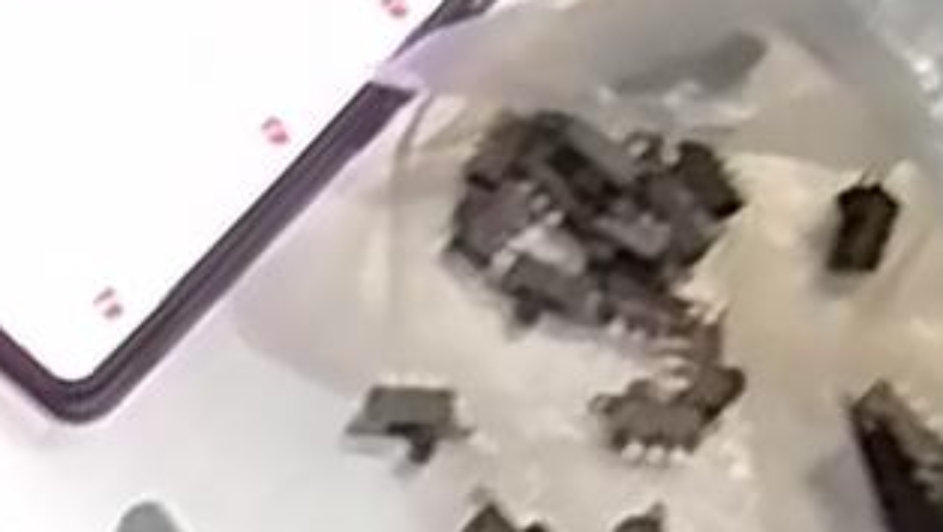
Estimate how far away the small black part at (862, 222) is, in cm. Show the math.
Edges: (873, 177), (849, 279)
True span ~ 2.0 cm
Span in the image = sqrt((873 - 849)**2 + (279 - 177)**2) = 105 px
Focal length ~ 2090 px
Distance = focal length * true span / span in the image = 2090 * 2.0 / 105 = 39.8 cm
